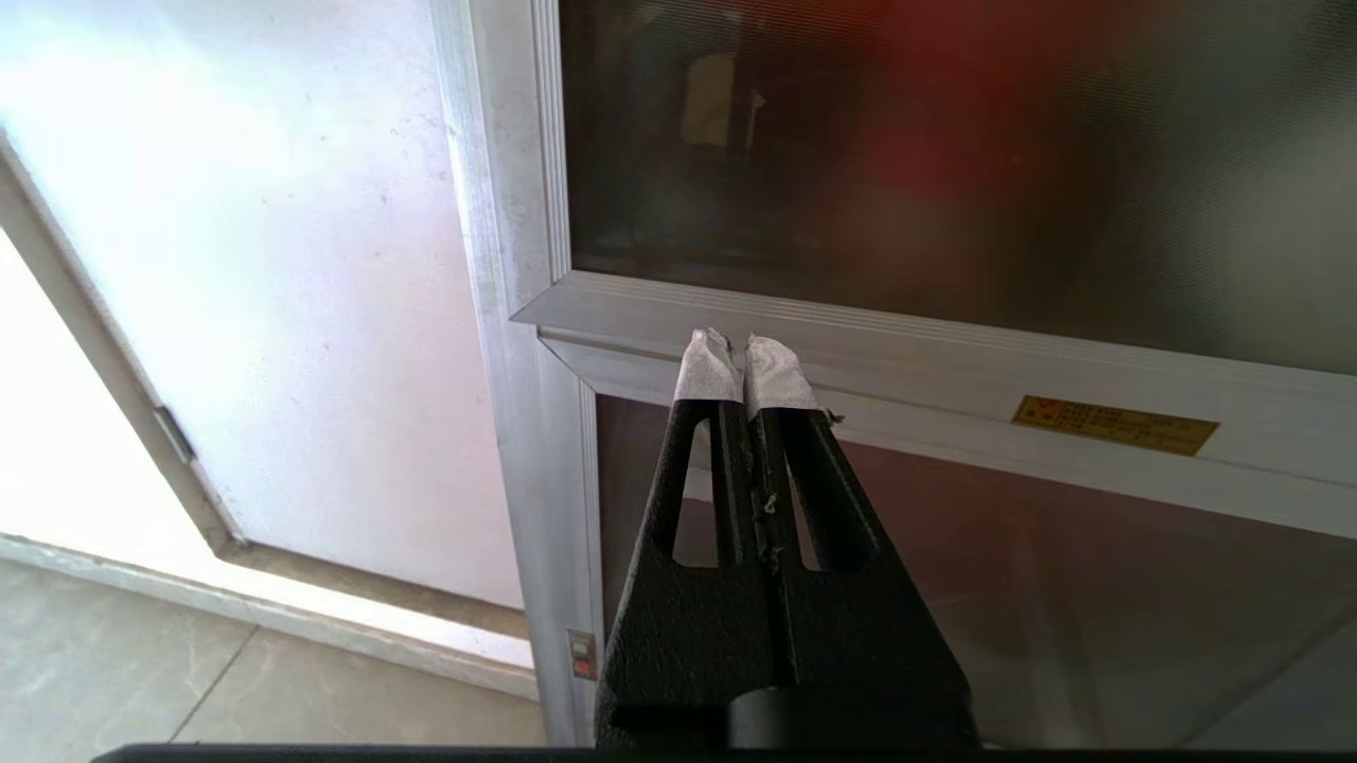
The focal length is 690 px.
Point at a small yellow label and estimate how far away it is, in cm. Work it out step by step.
Position in the image: (1113, 424)
Endpoints: (1016, 412), (1208, 440)
Size in pixels = √((1208 - 1016)² + (440 - 412)²) = 194 px
Real size ≈ 8.6 cm
Distance = focal length · real size / size in pixels = 690 · 8.6 / 194 = 30.6 cm
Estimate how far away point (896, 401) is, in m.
0.339
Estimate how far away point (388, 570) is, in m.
1.036
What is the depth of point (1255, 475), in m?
0.320
